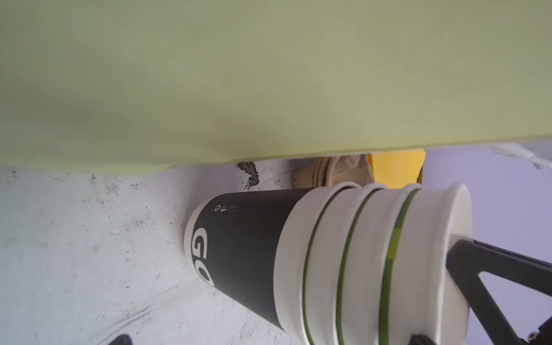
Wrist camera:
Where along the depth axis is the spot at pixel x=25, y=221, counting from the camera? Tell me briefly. About 14.4 centimeters from the camera.
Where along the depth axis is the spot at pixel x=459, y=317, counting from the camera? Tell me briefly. About 14.4 centimeters from the camera.
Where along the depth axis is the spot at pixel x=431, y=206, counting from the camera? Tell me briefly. About 10.7 centimeters from the camera.
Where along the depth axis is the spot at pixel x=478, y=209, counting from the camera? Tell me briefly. About 69.0 centimeters from the camera.
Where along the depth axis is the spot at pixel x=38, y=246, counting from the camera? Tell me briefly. About 14.7 centimeters from the camera.
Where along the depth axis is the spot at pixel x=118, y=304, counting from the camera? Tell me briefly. About 17.5 centimeters from the camera.
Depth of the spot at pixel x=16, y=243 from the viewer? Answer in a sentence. The spot at pixel x=16, y=243 sits about 14.1 centimeters away.
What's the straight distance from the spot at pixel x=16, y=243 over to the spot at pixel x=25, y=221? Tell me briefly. Roughly 1.0 centimeters in a straight line.
